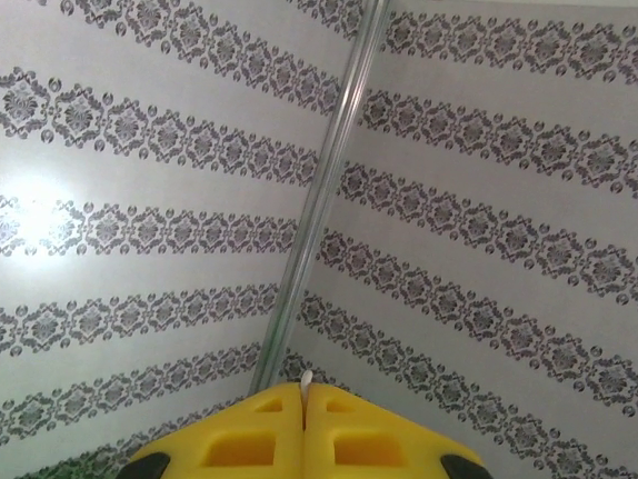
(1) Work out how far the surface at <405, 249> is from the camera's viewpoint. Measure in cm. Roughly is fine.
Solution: The surface at <405, 249> sits about 76 centimetres away.
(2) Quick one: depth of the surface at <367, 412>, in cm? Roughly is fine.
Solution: Looks like 8 centimetres.
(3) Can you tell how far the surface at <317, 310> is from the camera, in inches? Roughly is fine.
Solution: Somewhere near 34 inches.
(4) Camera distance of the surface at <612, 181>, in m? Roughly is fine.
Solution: Maybe 0.59 metres.
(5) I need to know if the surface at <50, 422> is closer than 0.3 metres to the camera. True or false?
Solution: false
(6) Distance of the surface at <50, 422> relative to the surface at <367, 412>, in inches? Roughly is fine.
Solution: The distance is about 27 inches.
